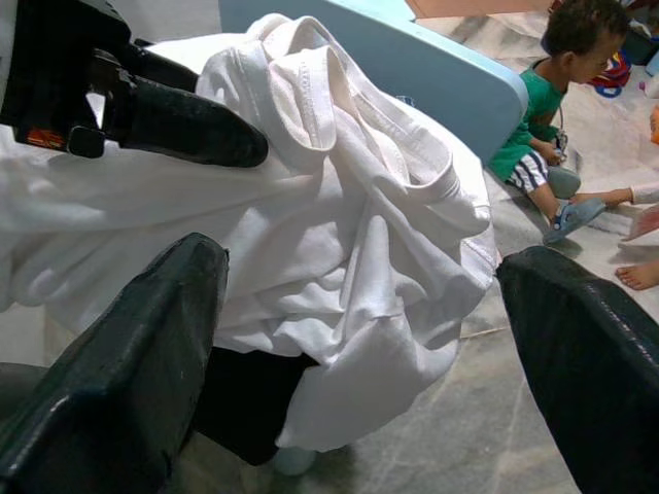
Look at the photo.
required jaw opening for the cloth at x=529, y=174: 85 millimeters
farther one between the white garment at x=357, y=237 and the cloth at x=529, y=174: the cloth
